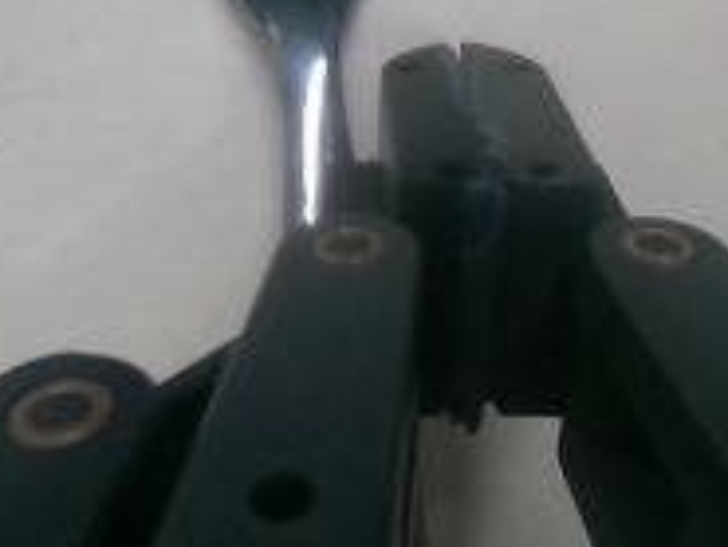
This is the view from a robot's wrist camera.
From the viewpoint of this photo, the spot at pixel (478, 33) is 11.6 centimeters away.
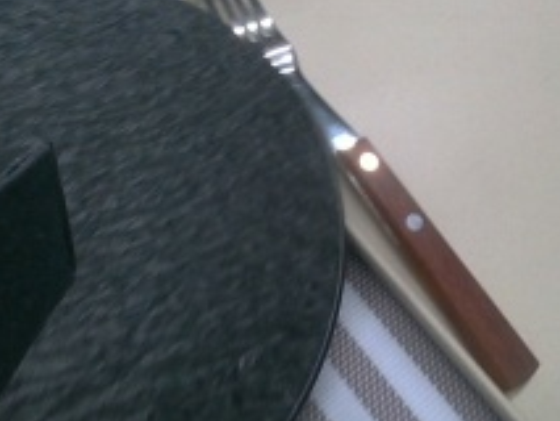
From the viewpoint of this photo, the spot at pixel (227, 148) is 19.8 centimeters away.
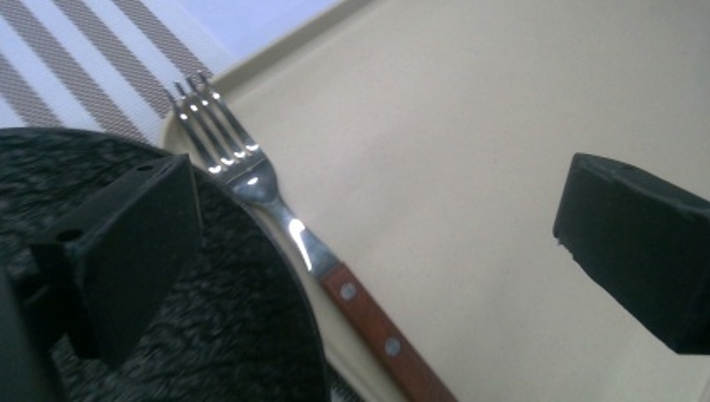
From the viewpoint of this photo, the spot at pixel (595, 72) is 22.6 centimeters away.
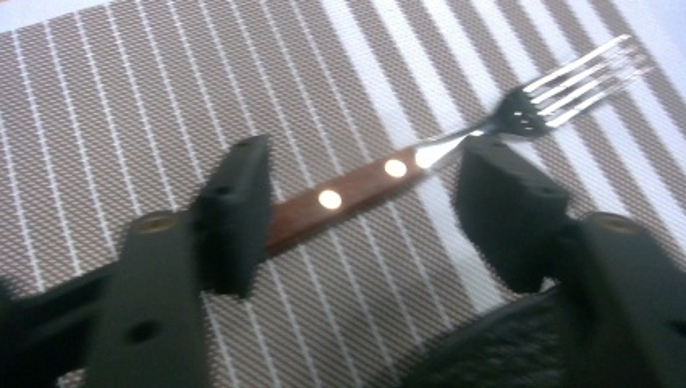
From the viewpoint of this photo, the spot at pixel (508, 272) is 8.9 centimeters away.
